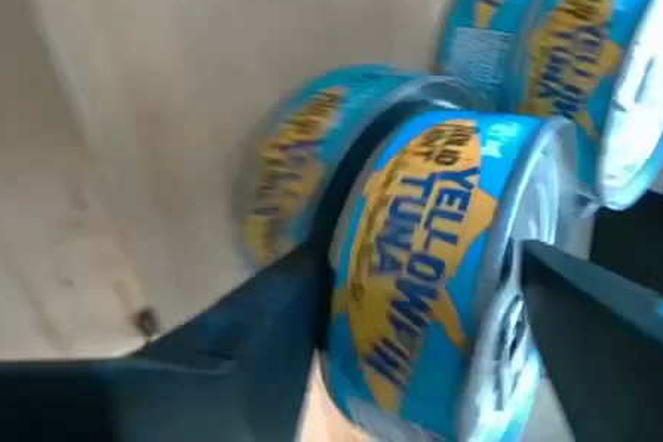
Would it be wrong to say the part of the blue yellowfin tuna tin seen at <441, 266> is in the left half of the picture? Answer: yes
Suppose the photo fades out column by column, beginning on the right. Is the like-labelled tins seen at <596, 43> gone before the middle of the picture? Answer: yes
